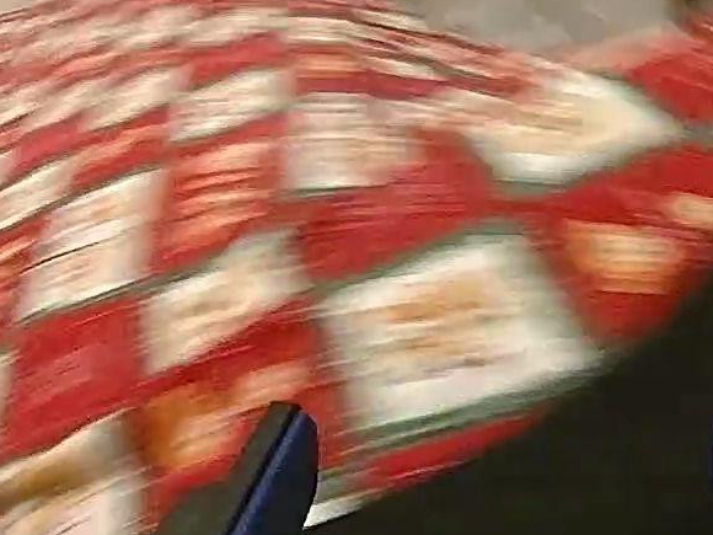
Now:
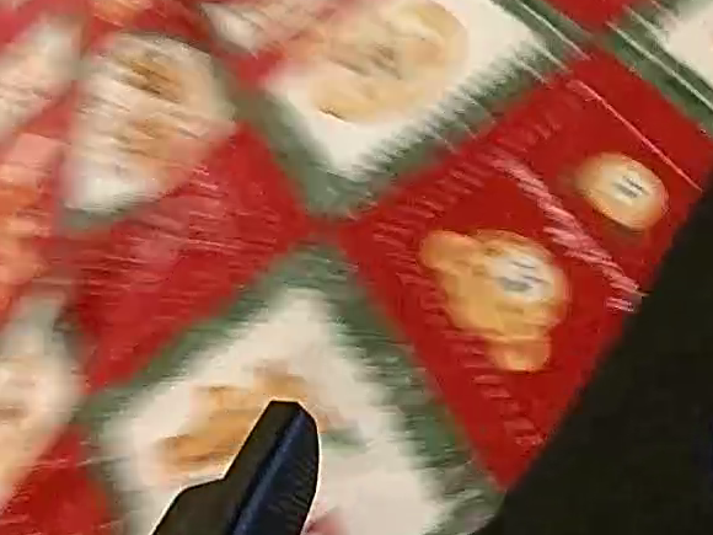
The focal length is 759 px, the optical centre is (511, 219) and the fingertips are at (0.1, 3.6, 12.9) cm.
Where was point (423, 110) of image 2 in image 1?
[578, 155]
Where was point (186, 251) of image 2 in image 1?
[397, 212]
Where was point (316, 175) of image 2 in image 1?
[498, 180]
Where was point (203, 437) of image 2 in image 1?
[406, 309]
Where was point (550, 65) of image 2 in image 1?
[667, 143]
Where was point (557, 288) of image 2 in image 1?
[661, 256]
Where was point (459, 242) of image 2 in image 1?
[595, 227]
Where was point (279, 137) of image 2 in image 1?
[474, 157]
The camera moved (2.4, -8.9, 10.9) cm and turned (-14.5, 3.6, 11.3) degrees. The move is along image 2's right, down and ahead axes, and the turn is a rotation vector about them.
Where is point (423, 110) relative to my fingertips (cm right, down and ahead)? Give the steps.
In image 1: (578, 155)
Lens distortion: small
Corrected for the turn = (578, 155) rotated by (14.5, -3.6, -11.3) degrees = (498, -53)
Disparity in y = -53 - 110 = -163 px
Pixels from centre = -53 - 219 = -272 px
Depth = (focal length · move down - pixels from centre · move ahead) / disparity = (759 · (-8.9) - (-272) · 10.9) / (-163) = (-6755.1 - (-2964.8)) / (-163) = -3790.3 / (-163) = 23.3 cm
Right of the camera = (x - centre x) · depth / focal length = (423 - 511) · 23.3 / 759 = -2.7 cm
Down from the camera = (y - centre y) · depth / focal length = (110 - 219) · 23.3 / 759 = -3.3 cm
Offset = (right, down, depth) - fingertips = (-2.7, -3.3, 23.3) - (0.1, 3.6, 12.9) = (-2.8, -6.9, 10.4) cm
Between the fingers? no
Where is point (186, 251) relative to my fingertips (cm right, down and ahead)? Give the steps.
In image 1: (397, 212)
Lens distortion: noticeable, but triangulation still works here
Corrected for the turn = (397, 212) rotated by (14.5, -3.6, -11.3) degrees = (325, 44)
Disparity in y = 44 - 251 = -207 px
Pixels from centre = 44 - 219 = -175 px
Depth = (focal length · move down - pixels from centre · move ahead) / disparity = (759 · (-8.9) - (-175) · 10.9) / (-207) = (-6755.1 - (-1907.5)) / (-207) = -4847.6 / (-207) = 23.4 cm
Right of the camera ≈ -10.8 cm
Down from the camera ≈ 1.1 cm
Offset = (right, down, depth) - fingertips = (-10.8, 1.1, 23.4) - (0.1, 3.6, 12.9) = (-10.9, -2.5, 10.5) cm
Between the fingers? no
